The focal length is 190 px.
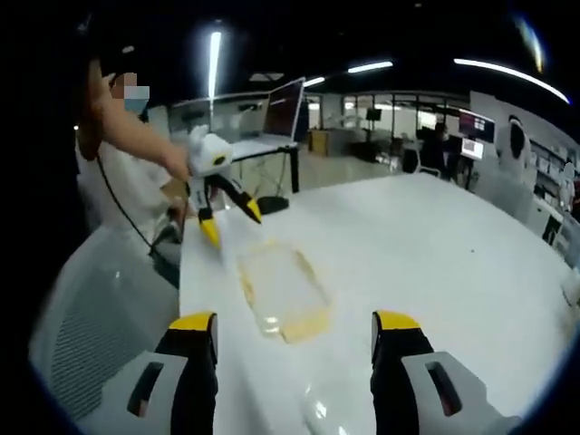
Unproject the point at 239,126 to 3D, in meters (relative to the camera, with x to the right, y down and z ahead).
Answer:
(-1.396, -2.530, 4.436)

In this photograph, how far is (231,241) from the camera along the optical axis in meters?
0.39

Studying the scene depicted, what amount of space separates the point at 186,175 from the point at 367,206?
46.3 cm

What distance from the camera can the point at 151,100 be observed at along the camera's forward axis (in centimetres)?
296.7

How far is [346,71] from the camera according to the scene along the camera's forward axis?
11.555 ft

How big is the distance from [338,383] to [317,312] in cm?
10.7

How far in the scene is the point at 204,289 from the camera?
0.905ft

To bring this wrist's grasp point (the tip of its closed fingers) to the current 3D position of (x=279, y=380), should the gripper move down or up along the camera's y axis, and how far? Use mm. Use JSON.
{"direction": "down", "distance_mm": 117}

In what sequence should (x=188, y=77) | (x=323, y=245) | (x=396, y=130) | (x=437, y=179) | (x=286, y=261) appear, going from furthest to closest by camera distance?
(x=396, y=130) > (x=188, y=77) > (x=437, y=179) > (x=323, y=245) > (x=286, y=261)

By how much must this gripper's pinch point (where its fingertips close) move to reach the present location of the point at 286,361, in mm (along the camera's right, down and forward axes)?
(-19, 104, 52)

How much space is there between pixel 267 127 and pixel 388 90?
4.78 m

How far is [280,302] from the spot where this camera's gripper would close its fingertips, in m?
0.15

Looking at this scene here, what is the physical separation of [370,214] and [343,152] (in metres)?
4.46

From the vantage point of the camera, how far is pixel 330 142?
14.003 feet

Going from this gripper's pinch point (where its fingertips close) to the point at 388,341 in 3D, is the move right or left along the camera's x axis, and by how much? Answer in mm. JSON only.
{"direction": "right", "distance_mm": 34}

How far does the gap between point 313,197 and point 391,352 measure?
54.6 centimetres

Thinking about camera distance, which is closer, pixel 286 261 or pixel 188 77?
pixel 286 261

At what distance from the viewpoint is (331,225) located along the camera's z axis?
0.44 m

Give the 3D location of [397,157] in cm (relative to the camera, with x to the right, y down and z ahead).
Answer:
(250.1, -158.2, 393.2)

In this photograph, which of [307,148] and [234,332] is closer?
[234,332]

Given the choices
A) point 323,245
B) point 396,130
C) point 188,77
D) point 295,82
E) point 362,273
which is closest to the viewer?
point 362,273

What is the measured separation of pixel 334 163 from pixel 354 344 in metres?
4.14

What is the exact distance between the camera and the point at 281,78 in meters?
3.96

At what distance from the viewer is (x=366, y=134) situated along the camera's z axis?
4211mm

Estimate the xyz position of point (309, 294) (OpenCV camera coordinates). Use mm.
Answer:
(24, 106, 269)

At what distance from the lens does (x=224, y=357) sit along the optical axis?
179 millimetres

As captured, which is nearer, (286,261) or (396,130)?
(286,261)
